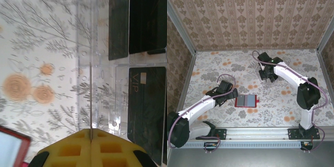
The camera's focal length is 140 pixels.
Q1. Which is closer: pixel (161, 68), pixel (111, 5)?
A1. pixel (161, 68)

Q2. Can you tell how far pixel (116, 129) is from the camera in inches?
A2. 8.3

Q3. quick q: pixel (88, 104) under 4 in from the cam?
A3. No

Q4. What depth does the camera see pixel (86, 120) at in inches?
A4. 8.3

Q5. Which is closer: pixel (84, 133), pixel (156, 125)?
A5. pixel (84, 133)

